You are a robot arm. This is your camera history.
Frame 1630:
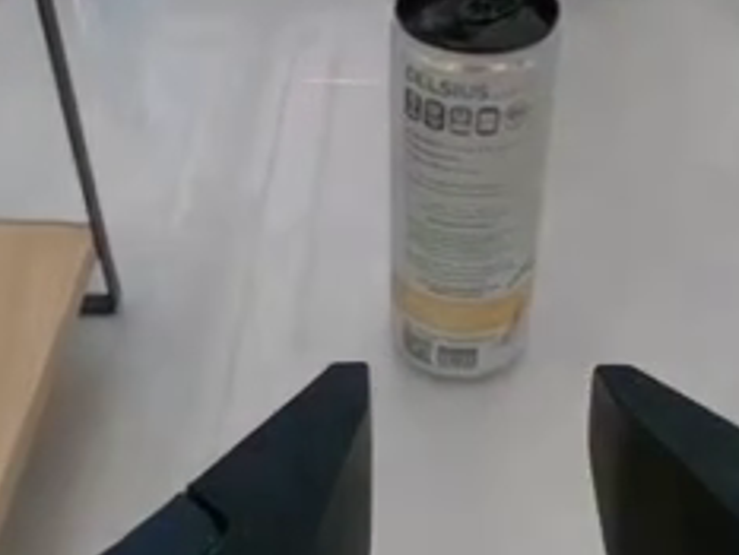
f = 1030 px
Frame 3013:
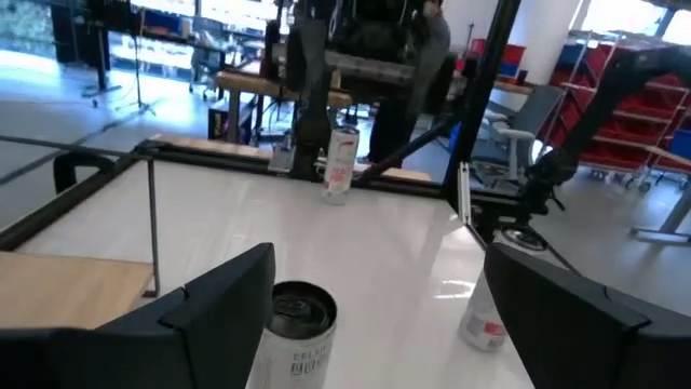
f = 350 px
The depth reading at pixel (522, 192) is 1029 mm.
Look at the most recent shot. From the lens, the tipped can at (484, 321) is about 439 mm away.
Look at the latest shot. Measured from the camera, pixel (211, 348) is 67 mm away.
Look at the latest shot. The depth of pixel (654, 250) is 2942 mm.
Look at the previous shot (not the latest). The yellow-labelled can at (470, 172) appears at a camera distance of 345 mm.
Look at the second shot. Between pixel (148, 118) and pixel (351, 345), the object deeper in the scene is pixel (148, 118).
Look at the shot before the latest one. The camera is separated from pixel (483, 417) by 412 mm.
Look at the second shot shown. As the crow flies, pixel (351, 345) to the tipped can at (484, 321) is 170 mm.
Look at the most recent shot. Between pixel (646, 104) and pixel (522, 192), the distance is 3608 mm.
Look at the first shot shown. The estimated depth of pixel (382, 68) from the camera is 600 mm.
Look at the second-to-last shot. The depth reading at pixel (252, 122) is 559 mm.
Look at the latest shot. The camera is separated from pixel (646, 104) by 3477 mm.
